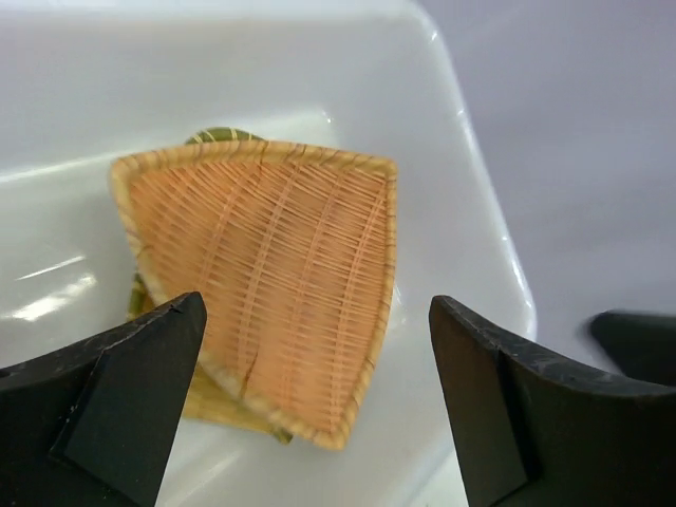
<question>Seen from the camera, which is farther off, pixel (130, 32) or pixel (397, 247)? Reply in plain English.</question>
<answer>Looks like pixel (397, 247).</answer>
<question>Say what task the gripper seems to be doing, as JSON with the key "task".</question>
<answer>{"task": "reaching into a bin to pick up a woven item"}</answer>
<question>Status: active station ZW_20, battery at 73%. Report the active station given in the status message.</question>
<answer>Station ZW_20</answer>
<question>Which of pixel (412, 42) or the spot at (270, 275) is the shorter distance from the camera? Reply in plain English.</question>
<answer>The spot at (270, 275).</answer>
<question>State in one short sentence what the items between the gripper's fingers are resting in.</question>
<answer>They are resting in a white, glossy plastic bin.</answer>
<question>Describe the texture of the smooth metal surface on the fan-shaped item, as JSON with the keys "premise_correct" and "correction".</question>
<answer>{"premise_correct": false, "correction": "The fan-shaped item is not smooth metal; its surface is woven and looks like bamboo or wicker."}</answer>
